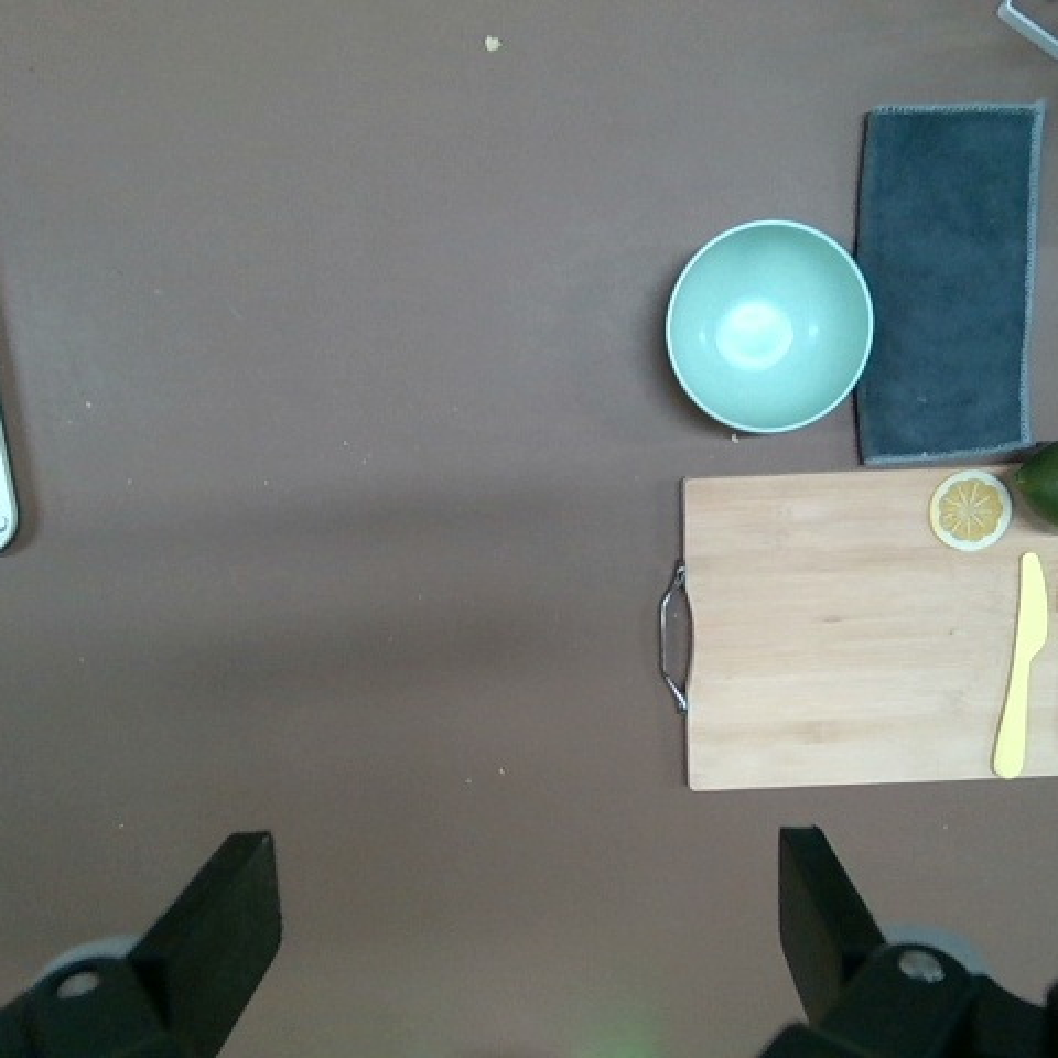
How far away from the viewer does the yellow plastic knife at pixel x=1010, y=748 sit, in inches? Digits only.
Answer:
25.0
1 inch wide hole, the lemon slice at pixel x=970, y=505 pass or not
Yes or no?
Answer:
no
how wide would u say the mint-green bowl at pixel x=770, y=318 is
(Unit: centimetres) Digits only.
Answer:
13.1
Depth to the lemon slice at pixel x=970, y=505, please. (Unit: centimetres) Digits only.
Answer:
60.5
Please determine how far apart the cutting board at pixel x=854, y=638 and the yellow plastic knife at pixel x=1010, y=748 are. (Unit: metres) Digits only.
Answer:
0.149
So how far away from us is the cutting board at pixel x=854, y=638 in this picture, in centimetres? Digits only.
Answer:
62.4
